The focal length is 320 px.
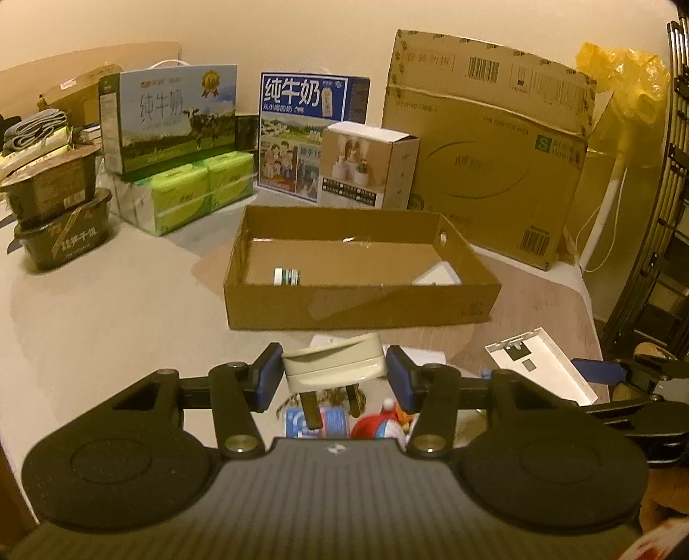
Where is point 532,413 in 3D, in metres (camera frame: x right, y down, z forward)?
(0.048, 0.034, 0.063)

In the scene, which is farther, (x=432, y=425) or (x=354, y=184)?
(x=354, y=184)

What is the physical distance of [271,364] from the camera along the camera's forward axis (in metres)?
0.120

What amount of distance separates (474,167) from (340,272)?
32.1cm

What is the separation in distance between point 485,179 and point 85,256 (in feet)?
2.399

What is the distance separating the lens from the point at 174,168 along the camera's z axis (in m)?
0.538

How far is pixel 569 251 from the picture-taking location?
63.8cm

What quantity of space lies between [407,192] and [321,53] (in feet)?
3.077

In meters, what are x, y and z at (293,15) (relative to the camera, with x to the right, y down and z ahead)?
(-0.186, -1.128, 1.065)

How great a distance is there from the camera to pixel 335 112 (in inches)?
22.20

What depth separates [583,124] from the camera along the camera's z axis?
390mm

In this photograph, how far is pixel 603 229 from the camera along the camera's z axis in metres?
0.771

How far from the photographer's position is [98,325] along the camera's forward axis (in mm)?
320

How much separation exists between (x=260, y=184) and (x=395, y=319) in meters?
0.519

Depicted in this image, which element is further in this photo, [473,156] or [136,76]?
[473,156]

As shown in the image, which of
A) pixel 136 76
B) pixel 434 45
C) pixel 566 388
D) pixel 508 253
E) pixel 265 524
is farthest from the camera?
pixel 508 253

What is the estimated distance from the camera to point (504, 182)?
51.4 cm

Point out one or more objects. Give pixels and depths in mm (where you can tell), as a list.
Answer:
- cream wall plug [334, 362]: 135 mm
- big carton [491, 146]: 497 mm
- small green-banded jar [287, 276]
- open cardboard tray [361, 306]: 353 mm
